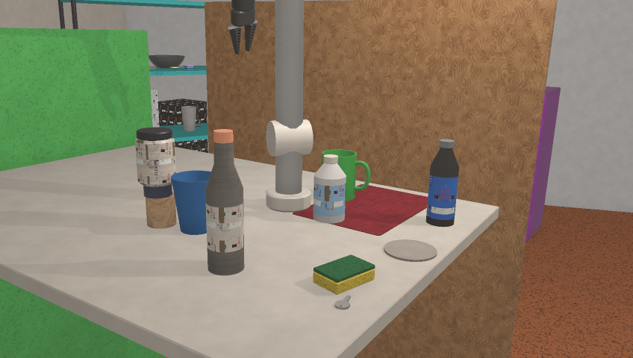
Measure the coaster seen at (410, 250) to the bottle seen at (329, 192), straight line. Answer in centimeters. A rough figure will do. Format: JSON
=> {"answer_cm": 21}
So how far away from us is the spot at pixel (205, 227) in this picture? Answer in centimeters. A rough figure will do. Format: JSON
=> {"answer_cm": 105}
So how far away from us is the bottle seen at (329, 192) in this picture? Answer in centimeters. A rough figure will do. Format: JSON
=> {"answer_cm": 111}
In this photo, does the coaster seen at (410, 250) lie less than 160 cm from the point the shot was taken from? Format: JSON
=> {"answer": true}
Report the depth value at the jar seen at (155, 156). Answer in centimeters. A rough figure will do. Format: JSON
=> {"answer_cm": 103}
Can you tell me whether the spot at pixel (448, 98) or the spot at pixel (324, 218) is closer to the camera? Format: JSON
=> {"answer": "spot at pixel (324, 218)"}
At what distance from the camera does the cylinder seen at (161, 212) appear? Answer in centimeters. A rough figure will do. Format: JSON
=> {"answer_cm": 107}
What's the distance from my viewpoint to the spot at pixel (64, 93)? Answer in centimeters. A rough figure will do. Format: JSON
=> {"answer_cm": 159}
